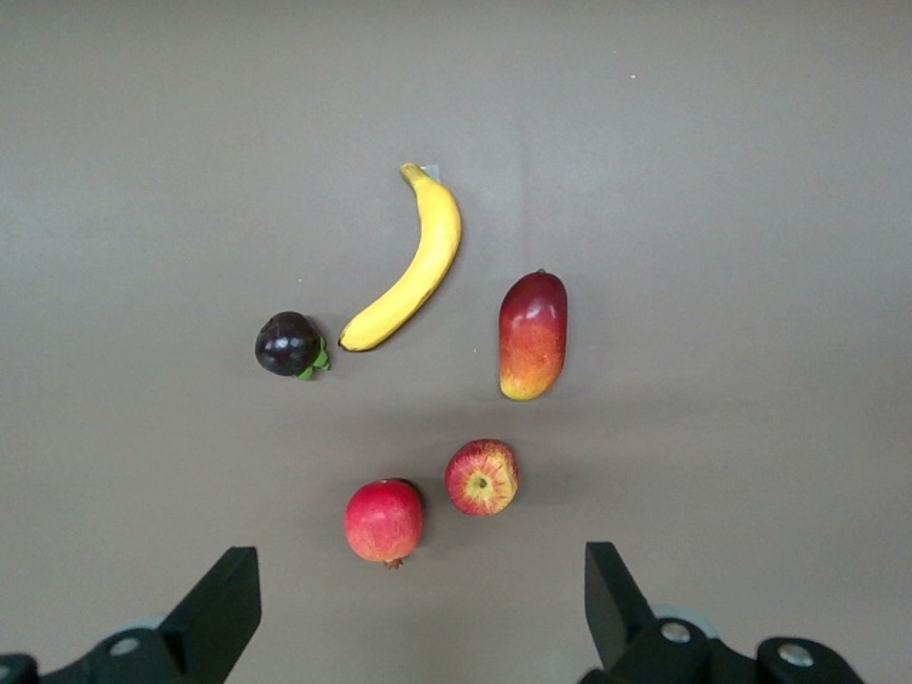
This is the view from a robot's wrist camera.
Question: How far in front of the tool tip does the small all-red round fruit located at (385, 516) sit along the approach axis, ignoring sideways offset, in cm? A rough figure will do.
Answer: Looks like 34 cm.

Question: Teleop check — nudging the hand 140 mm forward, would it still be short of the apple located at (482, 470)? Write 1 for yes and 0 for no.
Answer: 1

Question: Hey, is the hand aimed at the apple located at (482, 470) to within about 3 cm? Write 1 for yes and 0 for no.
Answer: 0

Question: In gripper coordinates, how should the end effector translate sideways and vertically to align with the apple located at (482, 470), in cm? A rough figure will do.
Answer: Move 3 cm to the right and 8 cm down.

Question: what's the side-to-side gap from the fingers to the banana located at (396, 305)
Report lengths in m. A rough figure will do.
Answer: Approximately 0.05 m to the left.

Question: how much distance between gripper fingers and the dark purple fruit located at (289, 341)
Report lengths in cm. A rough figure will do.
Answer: Approximately 39 cm.

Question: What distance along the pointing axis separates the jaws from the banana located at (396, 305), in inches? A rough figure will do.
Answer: Close to 14 in.

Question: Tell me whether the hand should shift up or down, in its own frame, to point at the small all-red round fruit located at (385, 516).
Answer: Move down.

